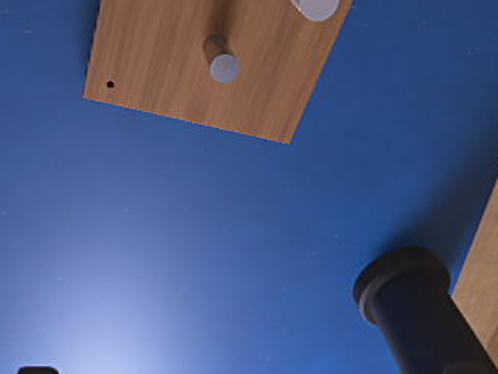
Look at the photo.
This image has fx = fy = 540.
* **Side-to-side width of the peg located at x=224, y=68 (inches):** 0.6 inches
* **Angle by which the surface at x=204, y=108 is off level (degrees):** 0°
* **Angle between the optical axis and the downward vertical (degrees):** 37°
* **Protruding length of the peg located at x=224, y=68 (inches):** 1.3 inches
